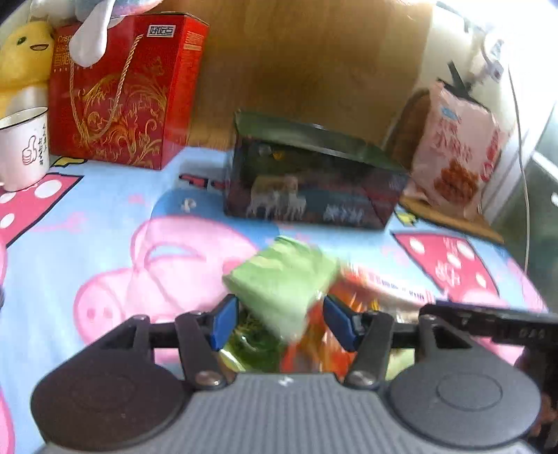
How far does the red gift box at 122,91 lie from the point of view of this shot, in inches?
8.8 inches

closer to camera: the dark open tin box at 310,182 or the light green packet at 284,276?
the light green packet

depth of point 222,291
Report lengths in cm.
18.4 centimetres

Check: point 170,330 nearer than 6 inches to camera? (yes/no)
yes

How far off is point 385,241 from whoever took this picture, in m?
0.303 metres

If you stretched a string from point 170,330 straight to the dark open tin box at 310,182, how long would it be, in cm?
19.8 centimetres

